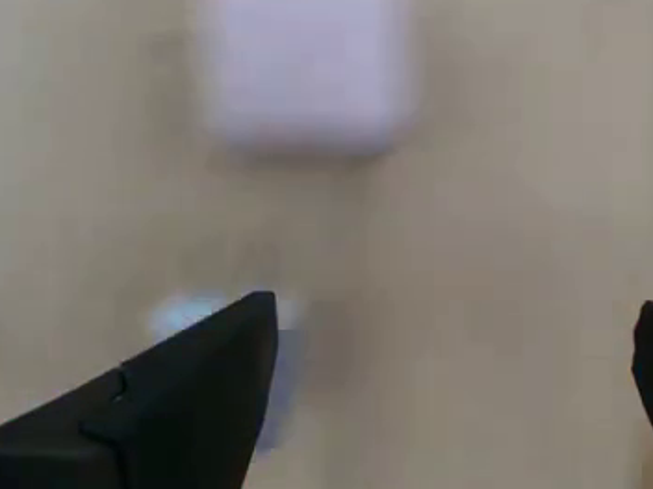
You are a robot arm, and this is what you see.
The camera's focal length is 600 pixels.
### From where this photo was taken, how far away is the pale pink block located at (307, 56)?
13.1 centimeters

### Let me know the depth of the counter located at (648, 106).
16.0 centimeters

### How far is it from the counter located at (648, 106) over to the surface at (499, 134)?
4.5 centimeters

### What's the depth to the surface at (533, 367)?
16.6 centimeters

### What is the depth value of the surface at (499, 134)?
16.1 centimeters

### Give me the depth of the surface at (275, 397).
16.6 centimeters

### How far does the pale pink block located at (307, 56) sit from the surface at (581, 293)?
10.0 centimeters

